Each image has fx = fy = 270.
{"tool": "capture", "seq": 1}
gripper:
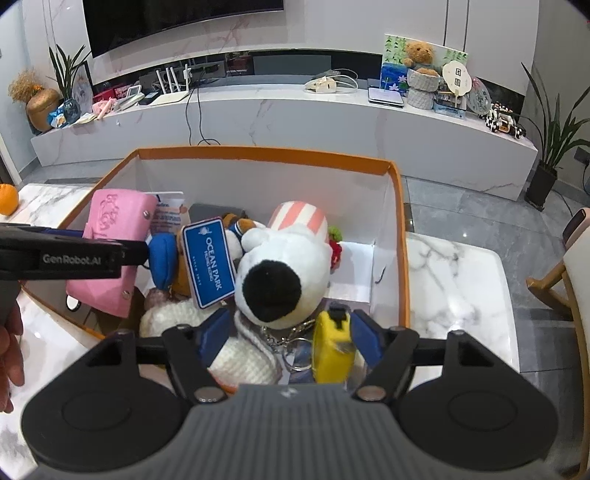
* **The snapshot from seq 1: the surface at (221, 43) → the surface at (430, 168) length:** 116.4 centimeters
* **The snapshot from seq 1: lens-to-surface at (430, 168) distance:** 106.6 centimeters
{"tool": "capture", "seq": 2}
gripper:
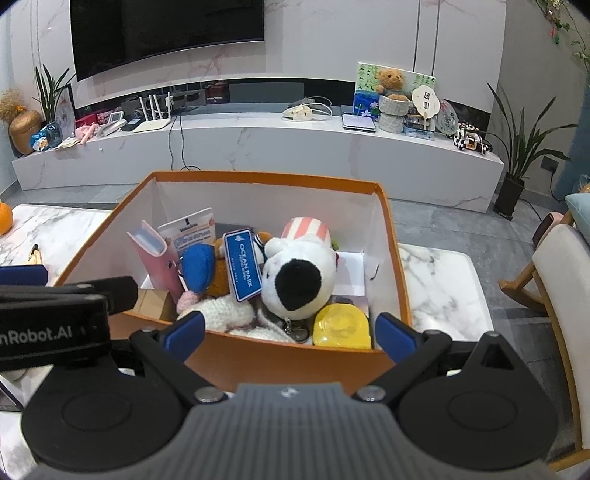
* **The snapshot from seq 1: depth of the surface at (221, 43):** 105.5 centimeters
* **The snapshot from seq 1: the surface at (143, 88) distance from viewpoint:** 125.5 centimeters
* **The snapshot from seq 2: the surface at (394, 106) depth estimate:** 103.1 centimeters
